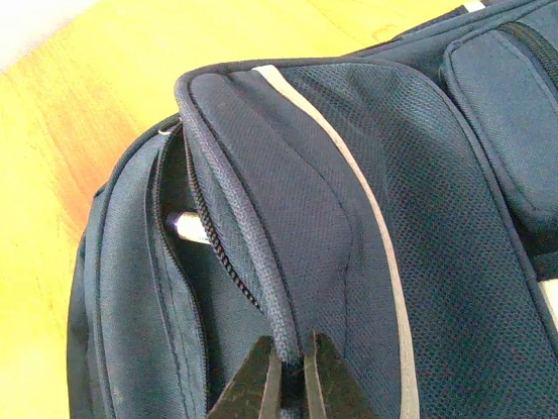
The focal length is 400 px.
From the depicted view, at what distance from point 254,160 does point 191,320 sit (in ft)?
0.33

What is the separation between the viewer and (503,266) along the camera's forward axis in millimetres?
152

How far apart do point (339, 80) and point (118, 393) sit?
0.18 metres

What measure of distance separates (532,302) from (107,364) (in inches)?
7.20

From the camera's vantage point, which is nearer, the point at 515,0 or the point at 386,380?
the point at 386,380

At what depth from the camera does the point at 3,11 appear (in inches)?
22.98

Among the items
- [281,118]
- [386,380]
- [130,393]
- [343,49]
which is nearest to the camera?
[386,380]

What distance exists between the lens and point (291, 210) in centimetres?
11.0

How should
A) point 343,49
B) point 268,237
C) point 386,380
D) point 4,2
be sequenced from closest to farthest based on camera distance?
point 268,237 → point 386,380 → point 343,49 → point 4,2

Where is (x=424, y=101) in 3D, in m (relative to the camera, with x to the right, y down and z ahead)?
(0.068, -0.051, 0.184)

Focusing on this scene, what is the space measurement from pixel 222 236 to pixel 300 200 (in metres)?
0.03

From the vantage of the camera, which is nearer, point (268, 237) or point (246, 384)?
point (246, 384)

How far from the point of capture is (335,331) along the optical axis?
0.10m

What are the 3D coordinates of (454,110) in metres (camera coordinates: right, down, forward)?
(0.081, -0.046, 0.181)

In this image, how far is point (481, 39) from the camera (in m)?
0.20

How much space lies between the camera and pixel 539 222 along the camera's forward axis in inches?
6.40

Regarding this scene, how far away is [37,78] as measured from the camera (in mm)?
569

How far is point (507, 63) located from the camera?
0.19 metres

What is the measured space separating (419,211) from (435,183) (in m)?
0.01

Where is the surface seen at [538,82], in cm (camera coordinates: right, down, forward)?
(12.0, -5.9, 17.9)

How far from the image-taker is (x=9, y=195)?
471mm

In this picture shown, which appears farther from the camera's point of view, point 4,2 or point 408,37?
point 4,2

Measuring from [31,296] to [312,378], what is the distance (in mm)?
411
